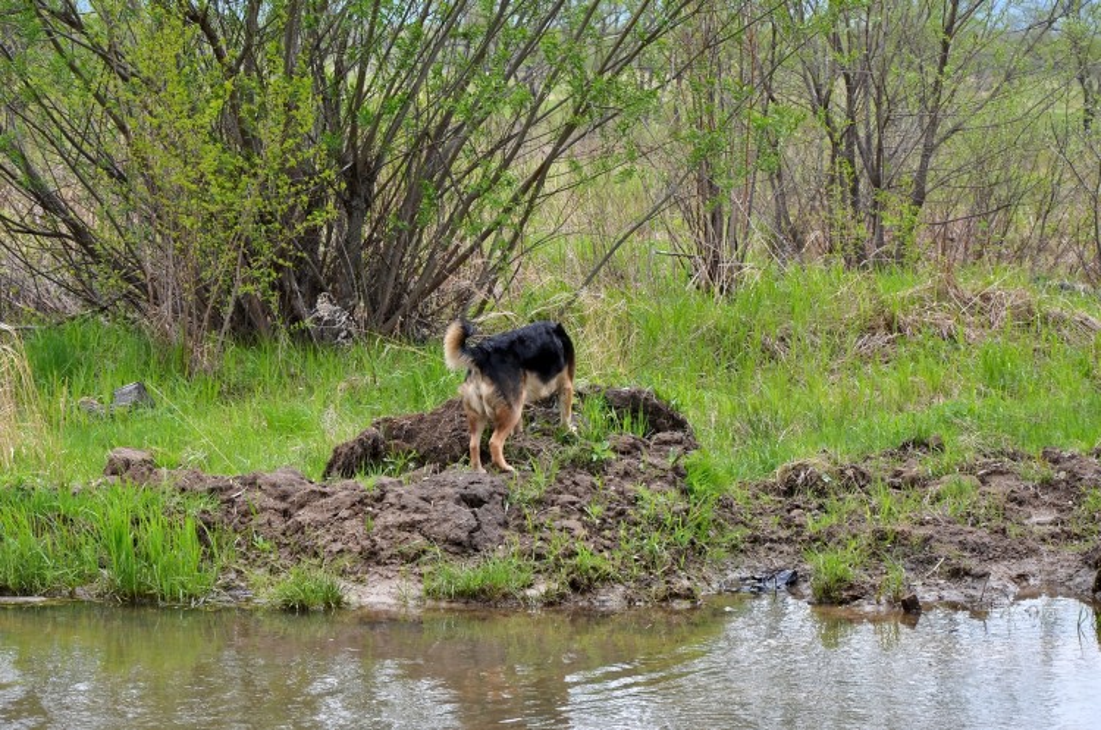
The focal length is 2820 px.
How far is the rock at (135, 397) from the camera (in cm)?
2040.6
